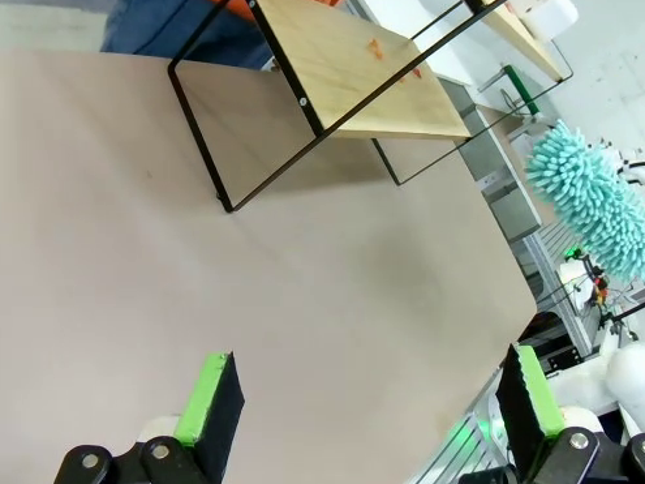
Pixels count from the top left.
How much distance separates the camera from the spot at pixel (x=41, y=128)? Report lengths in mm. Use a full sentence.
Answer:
The spot at pixel (x=41, y=128) sits 401mm from the camera.
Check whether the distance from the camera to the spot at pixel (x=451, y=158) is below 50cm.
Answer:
No.
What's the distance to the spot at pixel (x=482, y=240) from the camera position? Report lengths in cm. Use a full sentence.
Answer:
In this image, the depth of the spot at pixel (x=482, y=240) is roughly 109.4cm.
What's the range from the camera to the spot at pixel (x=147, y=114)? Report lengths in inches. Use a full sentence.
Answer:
The spot at pixel (x=147, y=114) has a depth from the camera of 20.2in.
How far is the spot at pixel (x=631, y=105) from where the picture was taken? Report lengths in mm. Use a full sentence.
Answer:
The z-distance from the camera to the spot at pixel (x=631, y=105) is 2715mm.
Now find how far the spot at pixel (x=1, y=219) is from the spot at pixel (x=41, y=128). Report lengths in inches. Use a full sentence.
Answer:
Between the spot at pixel (x=41, y=128) and the spot at pixel (x=1, y=219), the distance is 4.4in.
